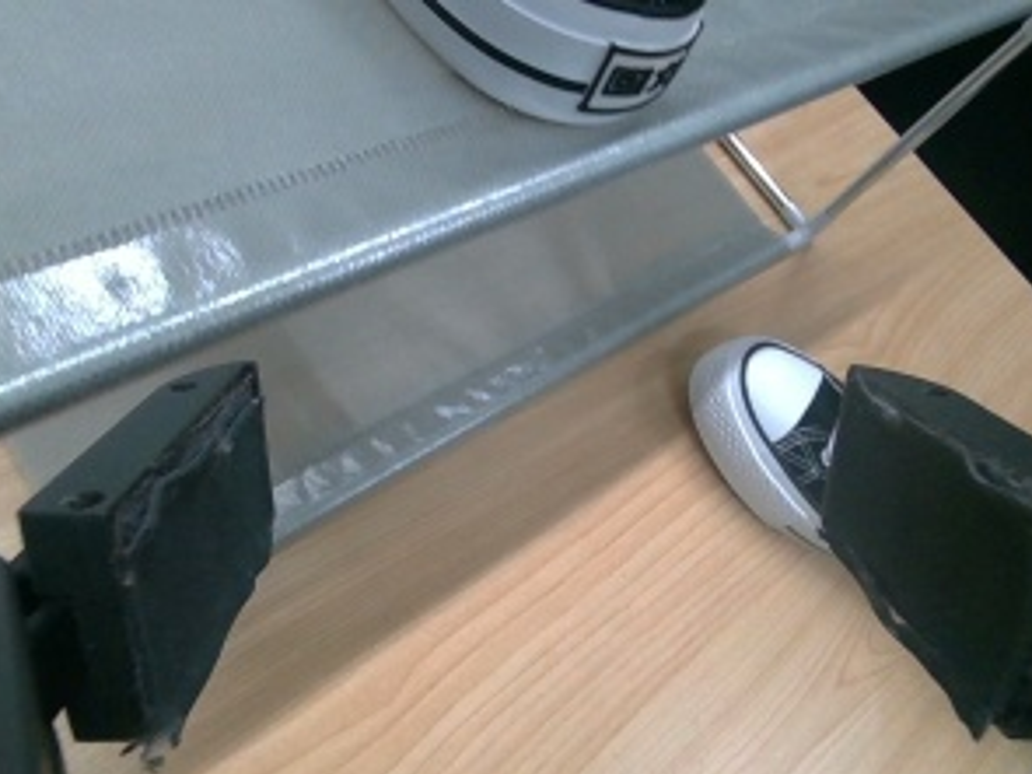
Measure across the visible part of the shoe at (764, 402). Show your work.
Actual size ≈ 8.7 cm
Edge pixels: (754, 510), (770, 342)
Size in pixels = sqrt((770 - 754)^2 + (510 - 342)^2) = 169 px
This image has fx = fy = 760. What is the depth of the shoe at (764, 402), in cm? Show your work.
Distance = focal length * actual size / size in pixels = 760 * 8.7 / 169 = 39.1 cm
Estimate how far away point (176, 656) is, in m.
0.078
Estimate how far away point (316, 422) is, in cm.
33.5
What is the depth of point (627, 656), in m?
0.339
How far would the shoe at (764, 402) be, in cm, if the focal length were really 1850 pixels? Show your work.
Distance = focal length * actual size / size in pixels = 1850 * 8.7 / 169 = 95.2 cm
